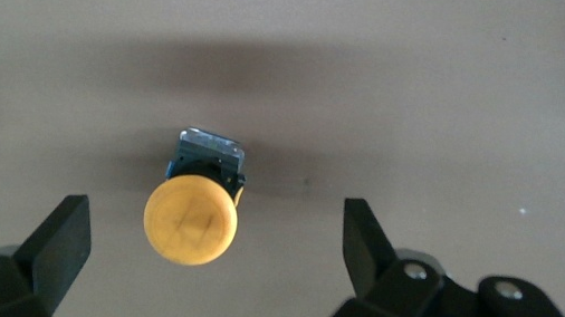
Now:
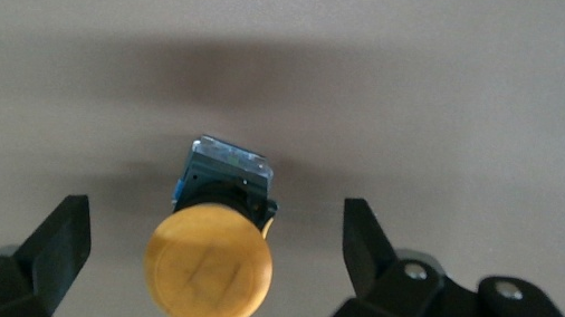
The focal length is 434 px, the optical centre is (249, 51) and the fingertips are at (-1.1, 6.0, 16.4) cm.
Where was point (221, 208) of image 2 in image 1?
[199, 177]
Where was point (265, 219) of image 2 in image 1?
[236, 188]
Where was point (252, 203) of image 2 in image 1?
[226, 176]
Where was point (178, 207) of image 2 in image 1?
[169, 178]
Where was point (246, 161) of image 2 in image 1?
[223, 146]
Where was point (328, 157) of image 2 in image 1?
[290, 141]
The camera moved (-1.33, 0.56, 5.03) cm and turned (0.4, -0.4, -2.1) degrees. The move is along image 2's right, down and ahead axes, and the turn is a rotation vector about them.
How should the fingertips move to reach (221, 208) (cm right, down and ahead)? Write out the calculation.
Match in image 1: (199, 177)
Lens distortion: small
Corrected for the turn = (199, 177) rotated by (-0.4, 0.4, 2.1) degrees = (197, 178)
Shift in y = 178 - 208 = -30 px
Pixels from centre = 178 - 51 = 127 px
Depth = (focal length * move down - pixels from centre * move ahead) / shift = (434 * 0.56 - 127 * 5.03) / (-30) = (243.04 - 638.81) / (-30) = -395.77 / (-30) = 13.2 cm
Right of the camera = (x - centre x) * depth / focal length = (221 - 249) * 13.2 / 434 = -0.9 cm
Down from the camera = (y - centre y) * depth / focal length = (208 - 51) * 13.2 / 434 = 4.8 cm
From the fingertips = (right, down, depth) - fingertips = (-0.9, 4.8, 13.2) - (-1.1, 6.0, 16.4) = (0.2, -1.2, -3.2) cm
Would closing now pinch that exact spot? maybe
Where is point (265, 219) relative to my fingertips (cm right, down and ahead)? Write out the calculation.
Match in image 1: (236, 188)
Lens distortion: small
Corrected for the turn = (236, 188) rotated by (-0.4, 0.4, 2.1) degrees = (234, 191)
Shift in x = 234 - 265 = -31 px
Pixels from centre = 234 - 249 = -15 px
Depth = (focal length * move right - pixels from centre * move ahead) / shift = (434 * (-1.33) - (-15) * 5.03) / (-31) = (-577.22 - (-75.45)) / (-31) = -501.77 / (-31) = 16.2 cm
Right of the camera = (x - centre x) * depth / focal length = (265 - 249) * 16.2 / 434 = 0.6 cm
Down from the camera = (y - centre y) * depth / focal length = (219 - 51) * 16.2 / 434 = 6.3 cm
From the fingertips = (right, down, depth) - fingertips = (0.6, 6.3, 16.2) - (-1.1, 6.0, 16.4) = (1.7, 0.3, -0.2) cm
Would closing now pinch that exact spot? yes
